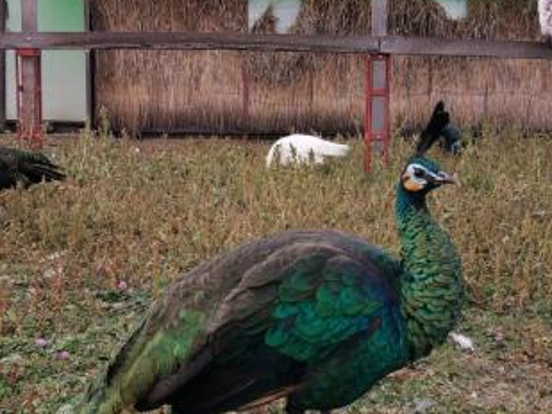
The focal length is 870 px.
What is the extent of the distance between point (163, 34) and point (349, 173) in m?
2.53

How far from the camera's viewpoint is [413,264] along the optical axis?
2.95 meters

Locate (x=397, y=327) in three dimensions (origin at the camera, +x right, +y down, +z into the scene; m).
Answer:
(0.40, 0.40, 2.87)

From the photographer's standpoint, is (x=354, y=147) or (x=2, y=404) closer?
(x=2, y=404)

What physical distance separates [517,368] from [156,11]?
10457 millimetres

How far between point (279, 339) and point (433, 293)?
0.54 m

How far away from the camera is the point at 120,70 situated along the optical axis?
13638 millimetres

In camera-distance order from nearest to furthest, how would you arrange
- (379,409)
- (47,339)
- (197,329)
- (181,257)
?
(197,329)
(379,409)
(47,339)
(181,257)

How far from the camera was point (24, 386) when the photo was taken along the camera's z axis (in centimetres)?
398

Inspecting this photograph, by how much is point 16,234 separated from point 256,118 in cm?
759

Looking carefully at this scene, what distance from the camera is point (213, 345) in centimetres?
280

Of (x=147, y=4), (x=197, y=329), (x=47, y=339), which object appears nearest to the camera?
(x=197, y=329)

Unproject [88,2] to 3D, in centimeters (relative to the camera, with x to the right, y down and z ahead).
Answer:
(-295, -321, 1363)

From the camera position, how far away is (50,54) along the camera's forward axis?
14.2 meters

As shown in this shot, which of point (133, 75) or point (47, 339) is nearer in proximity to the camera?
point (47, 339)

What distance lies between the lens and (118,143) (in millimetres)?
10068

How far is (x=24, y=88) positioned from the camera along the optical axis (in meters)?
8.85

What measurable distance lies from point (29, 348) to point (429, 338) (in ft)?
7.70

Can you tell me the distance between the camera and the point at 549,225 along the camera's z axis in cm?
596

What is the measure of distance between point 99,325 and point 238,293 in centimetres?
207

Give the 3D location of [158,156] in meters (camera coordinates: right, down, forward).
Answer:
(-1.30, -0.56, 9.57)

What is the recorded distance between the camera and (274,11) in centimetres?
1383

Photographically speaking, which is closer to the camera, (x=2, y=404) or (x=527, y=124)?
(x=2, y=404)
